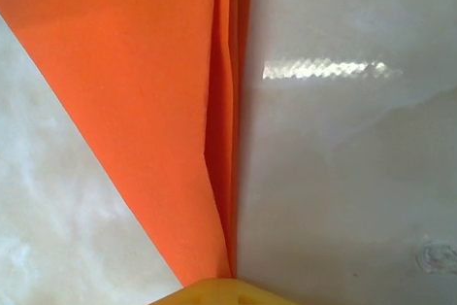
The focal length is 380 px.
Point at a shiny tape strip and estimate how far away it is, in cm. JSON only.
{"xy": [329, 69], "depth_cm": 6.9}
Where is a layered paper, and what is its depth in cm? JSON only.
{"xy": [152, 65], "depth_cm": 8.7}
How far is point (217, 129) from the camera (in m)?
0.082
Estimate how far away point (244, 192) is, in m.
0.084
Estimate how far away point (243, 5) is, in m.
0.074
